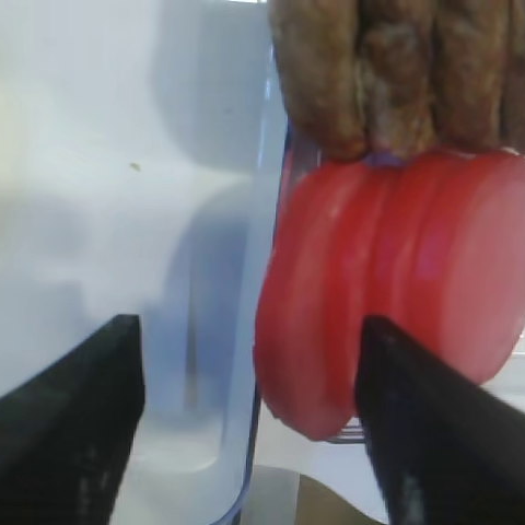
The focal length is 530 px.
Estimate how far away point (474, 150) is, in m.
0.149
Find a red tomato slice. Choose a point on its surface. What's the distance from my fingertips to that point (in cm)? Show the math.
Where the fingertips would meet: pixel (250, 355), depth ≈ 12.2 cm
Red tomato slice: pixel (301, 388), depth ≈ 13.7 cm
Forward = object depth - fingertip depth = 13.7 - 12.2 = 1.5 cm
Right of the fingertips ≈ 1.3 cm
Down from the fingertips ≈ 1.1 cm
Straight-line distance = sqrt(forward^2 + right^2 + down^2) = sqrt(1.5^2 + 1.3^2 + 1.1^2) = 2.3 cm
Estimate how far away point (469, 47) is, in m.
0.125
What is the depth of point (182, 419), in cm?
22.3
